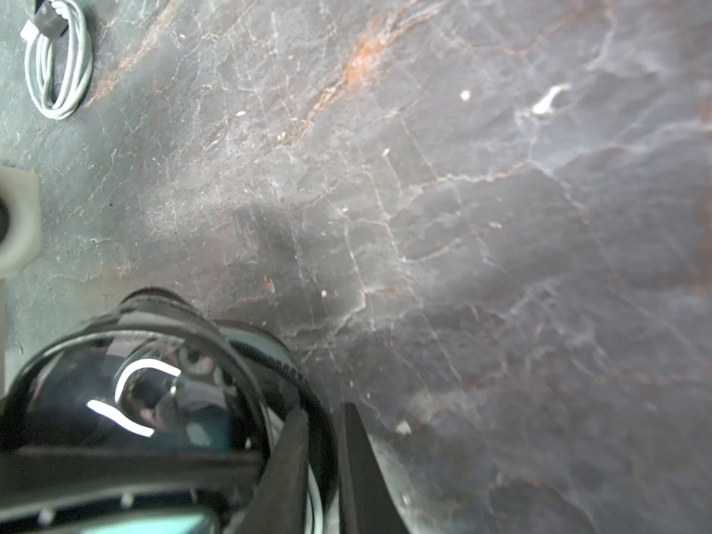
How far does the camera sit from the point at (151, 236)? Reply in plain English.
Answer:
The camera sees the point at (151, 236) at a depth of 14.7 centimeters.
I want to know how far the point at (547, 399) is from the camera. Reply in plain English.
Answer:
The estimated depth of the point at (547, 399) from the camera is 8.7 centimeters.
Okay, how far behind the point at (601, 272) does the point at (306, 169) sit? Reply in plain English.
Answer:
The range offset of the point at (306, 169) beyond the point at (601, 272) is 3.0 centimeters.
Depth of the point at (403, 457) from the viewer? Reply in plain English.
Answer:
The z-distance from the camera to the point at (403, 457) is 10.2 centimeters.
